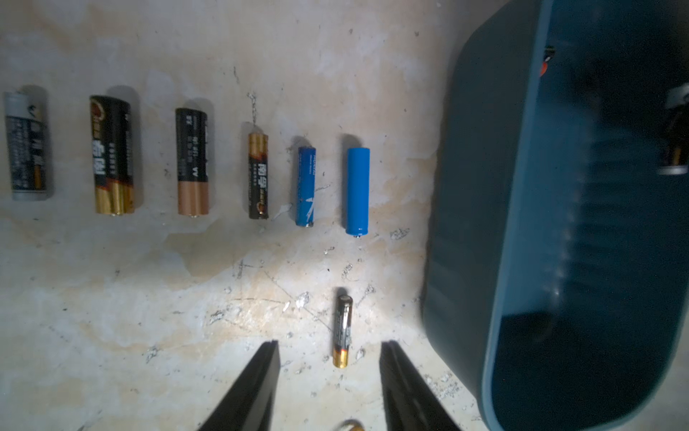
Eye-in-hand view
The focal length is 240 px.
> Straight-line distance, gripper fingertips to the small black-gold battery @ (x=343, y=327)? A rough figure will do.
0.06 meters.
